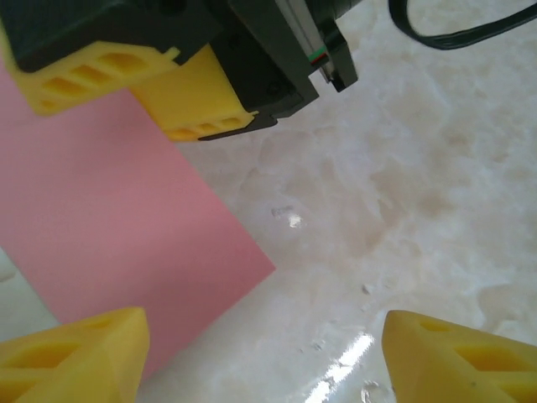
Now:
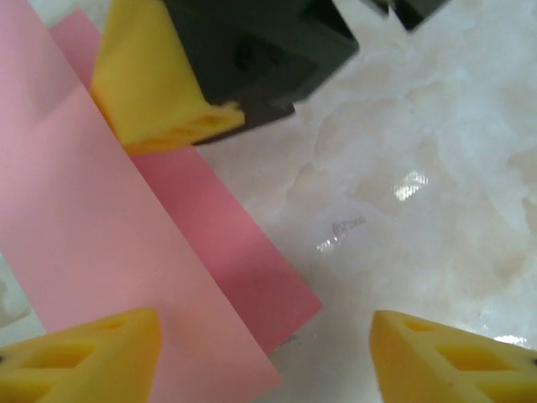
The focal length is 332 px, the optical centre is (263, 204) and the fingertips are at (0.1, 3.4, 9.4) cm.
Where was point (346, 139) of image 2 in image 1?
[278, 155]
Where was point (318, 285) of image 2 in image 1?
[264, 248]
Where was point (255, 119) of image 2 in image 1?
[250, 127]
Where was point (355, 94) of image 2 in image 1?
[283, 127]
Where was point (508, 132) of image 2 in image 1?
[369, 160]
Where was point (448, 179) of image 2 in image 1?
[339, 185]
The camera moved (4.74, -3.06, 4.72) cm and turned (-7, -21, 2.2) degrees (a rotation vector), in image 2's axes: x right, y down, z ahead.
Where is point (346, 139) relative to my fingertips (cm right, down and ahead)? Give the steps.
In image 1: (278, 155)
Lens distortion: small
Without the rotation = (278, 155) rotated by (7, 21, -2.2) degrees = (407, 102)
Disparity in x = 407 − 346 = 61 px
Pixels from centre = 407 − 263 = 144 px
Depth = (focal length × move right − pixels from centre × move ahead) / disparity = (332 × 4.74 − 144 × 4.72) / 61 = (1573.68 − 679.68) / 61 = 894 / 61 = 14.7 cm
Right of the camera = (x − centre x) × depth / focal length = (346 − 263) × 14.7 / 332 = 3.7 cm
Down from the camera = (y − centre y) × depth / focal length = (139 − 204) × 14.7 / 332 = -2.9 cm
Offset = (right, down, depth) − fingertips = (3.7, -2.9, 14.7) − (0.1, 3.4, 9.4) = (3.6, -6.3, 5.3) cm
Between the fingers? no
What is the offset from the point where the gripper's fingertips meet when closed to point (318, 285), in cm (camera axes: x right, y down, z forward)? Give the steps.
In image 1: (264, 248)
Lens distortion: small
Without the rotation = (264, 248) rotated by (7, 21, -2.2) degrees = (392, 206)
Disparity in y = 206 − 285 = -79 px
Pixels from centre = 206 − 204 = 2 px
Depth = (focal length × move down − pixels from centre × move ahead) / disparity = (332 × (-3.06) − 2 × 4.72) / (-79) = (-1015.92 − 9.44) / (-79) = -1025.36 / (-79) = 13.0 cm
Right of the camera = (x − centre x) × depth / focal length = (318 − 263) × 13.0 / 332 = 2.2 cm
Down from the camera = (y − centre y) × depth / focal length = (285 − 204) × 13.0 / 332 = 3.2 cm
Offset = (right, down, depth) − fingertips = (2.2, 3.2, 13.0) − (0.1, 3.4, 9.4) = (2.1, -0.2, 3.6) cm
Between the fingers? no
